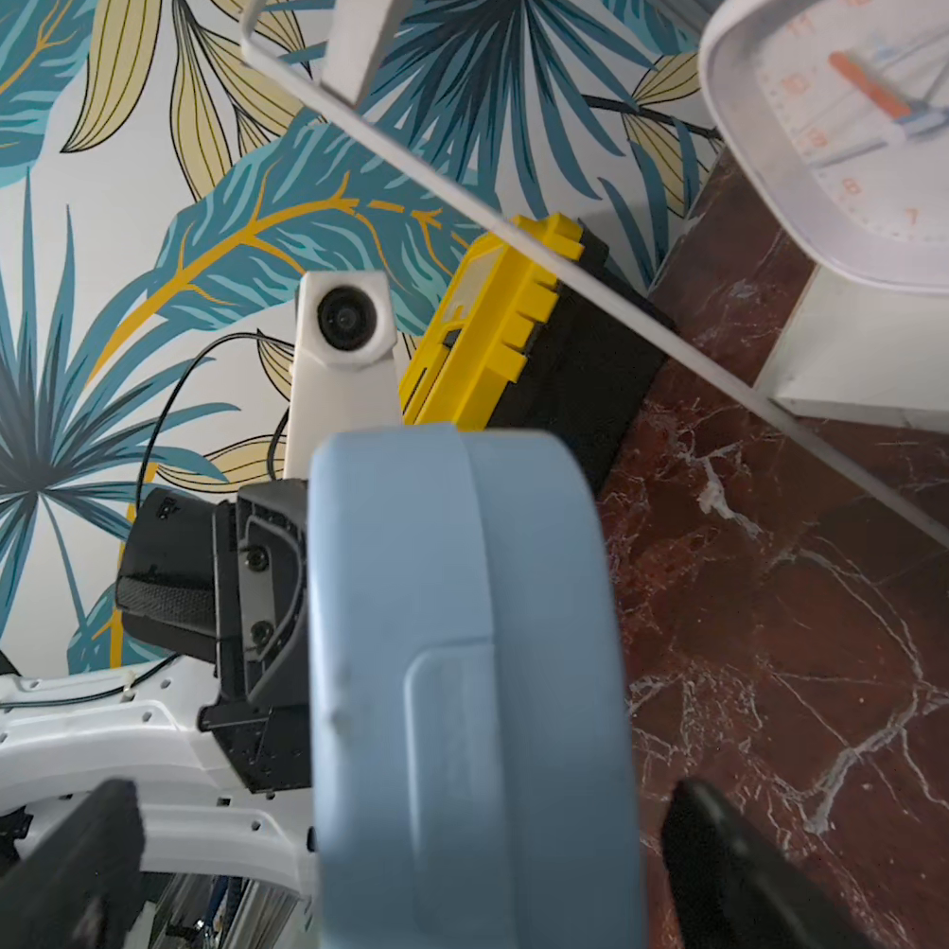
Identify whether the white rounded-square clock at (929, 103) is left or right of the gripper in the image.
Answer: right
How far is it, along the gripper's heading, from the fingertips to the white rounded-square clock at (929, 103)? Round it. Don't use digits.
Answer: ten centimetres
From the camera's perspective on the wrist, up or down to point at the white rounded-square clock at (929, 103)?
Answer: up
